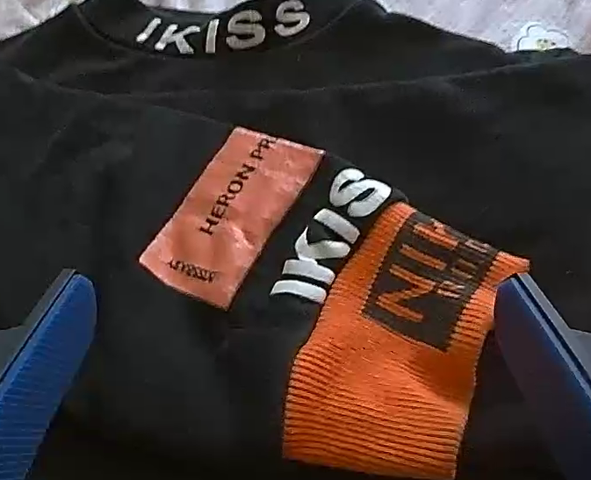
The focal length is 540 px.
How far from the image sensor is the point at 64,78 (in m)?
0.26

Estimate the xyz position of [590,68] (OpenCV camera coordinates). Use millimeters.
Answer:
(122, -65, 190)

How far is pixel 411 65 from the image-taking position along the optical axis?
0.23 m

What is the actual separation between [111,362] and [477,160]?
0.14 m

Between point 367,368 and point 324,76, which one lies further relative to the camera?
point 324,76

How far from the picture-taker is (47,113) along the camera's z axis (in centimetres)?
23.2

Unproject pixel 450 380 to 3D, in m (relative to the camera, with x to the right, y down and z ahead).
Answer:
(0.044, 0.042, 0.147)

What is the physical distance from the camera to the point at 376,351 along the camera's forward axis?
0.16m

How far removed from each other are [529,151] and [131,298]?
5.89 inches

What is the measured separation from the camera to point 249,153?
206 mm

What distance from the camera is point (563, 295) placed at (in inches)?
6.10

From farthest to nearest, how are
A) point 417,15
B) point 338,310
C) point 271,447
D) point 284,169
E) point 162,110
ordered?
point 417,15, point 162,110, point 284,169, point 338,310, point 271,447

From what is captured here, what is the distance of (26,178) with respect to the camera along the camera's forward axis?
21.4 cm

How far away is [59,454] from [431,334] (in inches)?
4.99

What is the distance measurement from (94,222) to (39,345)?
4.45 inches

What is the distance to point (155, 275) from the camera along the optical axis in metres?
0.18

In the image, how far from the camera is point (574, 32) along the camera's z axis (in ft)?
0.74

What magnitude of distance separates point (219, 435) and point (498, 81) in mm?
166

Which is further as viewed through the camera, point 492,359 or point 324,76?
point 324,76

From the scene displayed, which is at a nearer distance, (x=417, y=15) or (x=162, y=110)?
(x=162, y=110)

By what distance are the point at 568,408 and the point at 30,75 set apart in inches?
11.57

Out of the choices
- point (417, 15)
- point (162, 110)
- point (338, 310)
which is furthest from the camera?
point (417, 15)

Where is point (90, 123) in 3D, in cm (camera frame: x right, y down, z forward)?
(-9.4, -5.0, 22.8)
